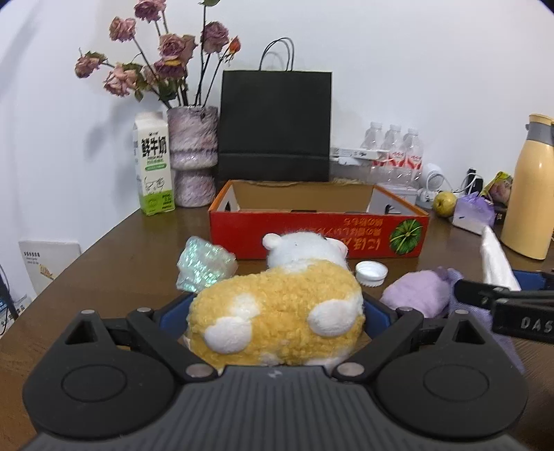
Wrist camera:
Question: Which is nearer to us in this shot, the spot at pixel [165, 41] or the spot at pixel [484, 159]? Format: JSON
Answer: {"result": "spot at pixel [165, 41]"}

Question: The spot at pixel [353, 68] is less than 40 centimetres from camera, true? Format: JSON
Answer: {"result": false}

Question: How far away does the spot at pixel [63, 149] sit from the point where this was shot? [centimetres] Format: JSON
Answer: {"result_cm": 61.4}

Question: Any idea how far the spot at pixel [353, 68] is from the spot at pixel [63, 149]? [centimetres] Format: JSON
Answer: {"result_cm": 94.4}

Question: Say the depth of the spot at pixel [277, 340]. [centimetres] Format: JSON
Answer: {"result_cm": 10.6}

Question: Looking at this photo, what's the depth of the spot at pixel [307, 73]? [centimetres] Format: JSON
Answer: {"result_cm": 50.1}

